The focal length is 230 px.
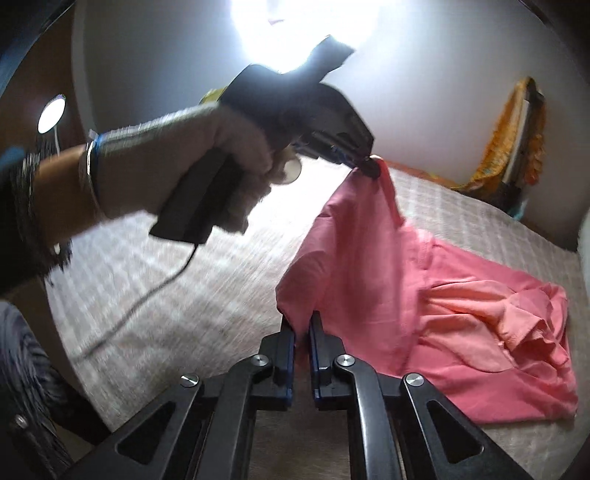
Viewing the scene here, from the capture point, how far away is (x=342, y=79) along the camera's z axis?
38.3 cm

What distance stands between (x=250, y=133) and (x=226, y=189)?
43mm

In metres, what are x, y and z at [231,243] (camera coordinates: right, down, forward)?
(-0.076, -0.014, 0.254)

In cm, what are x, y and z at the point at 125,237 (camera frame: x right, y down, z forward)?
(-26.4, -2.8, 27.4)

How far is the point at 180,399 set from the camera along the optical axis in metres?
0.05

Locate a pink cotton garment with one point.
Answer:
(369, 259)

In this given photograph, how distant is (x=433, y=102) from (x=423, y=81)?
0.05 metres

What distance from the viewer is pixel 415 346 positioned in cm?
16.9

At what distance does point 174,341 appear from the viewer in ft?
0.56

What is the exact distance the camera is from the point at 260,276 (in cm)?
22.0

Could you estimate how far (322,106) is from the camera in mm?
133

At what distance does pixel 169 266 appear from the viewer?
0.753 feet

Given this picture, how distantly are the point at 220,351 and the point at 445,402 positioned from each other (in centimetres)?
16.5

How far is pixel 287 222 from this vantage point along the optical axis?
0.28m

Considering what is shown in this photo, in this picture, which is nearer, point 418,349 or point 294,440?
point 294,440

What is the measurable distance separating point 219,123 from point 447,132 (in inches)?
18.79

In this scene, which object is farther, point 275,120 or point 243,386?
point 275,120

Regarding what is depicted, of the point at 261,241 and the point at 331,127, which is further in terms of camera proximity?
the point at 261,241
